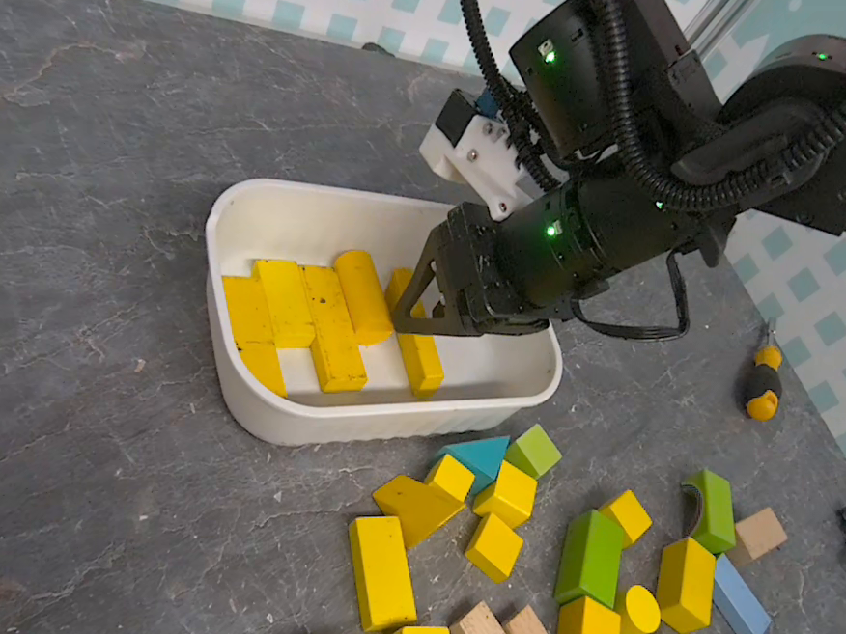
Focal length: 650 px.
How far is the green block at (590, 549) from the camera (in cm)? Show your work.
Actual size ≈ 5.8 cm
Edges: (585, 596), (595, 510)
Size in the image = sqrt((595 - 585)^2 + (596 - 510)^2) = 87 px
Depth = focal length * actual size / size in the image = 650 * 5.8 / 87 = 43.3 cm
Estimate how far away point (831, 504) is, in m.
0.660
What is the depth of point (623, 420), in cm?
57.4
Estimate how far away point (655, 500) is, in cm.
54.4
